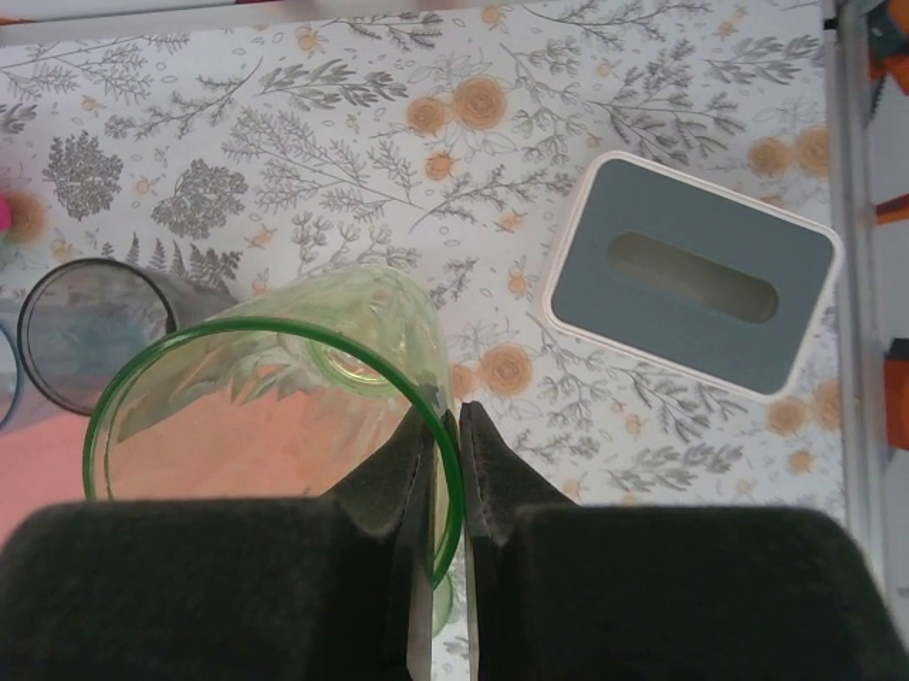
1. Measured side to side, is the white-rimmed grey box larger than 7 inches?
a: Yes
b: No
b
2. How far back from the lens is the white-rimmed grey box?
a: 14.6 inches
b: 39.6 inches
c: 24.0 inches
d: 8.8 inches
a
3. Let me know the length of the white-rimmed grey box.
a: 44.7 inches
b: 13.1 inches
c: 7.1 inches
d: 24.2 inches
c
